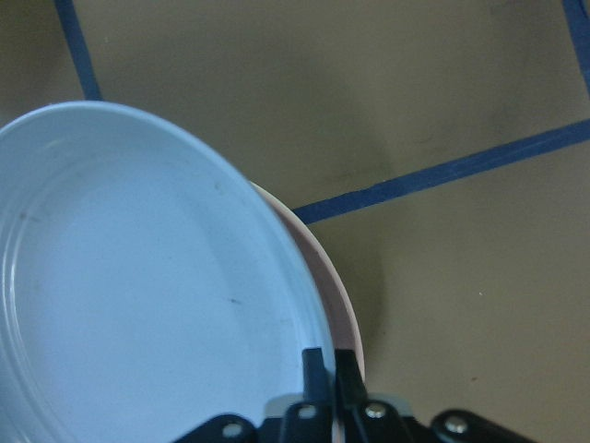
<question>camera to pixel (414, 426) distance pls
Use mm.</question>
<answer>110 mm</answer>
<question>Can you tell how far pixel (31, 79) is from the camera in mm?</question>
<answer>233 mm</answer>
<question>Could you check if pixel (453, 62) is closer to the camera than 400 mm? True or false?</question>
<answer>true</answer>
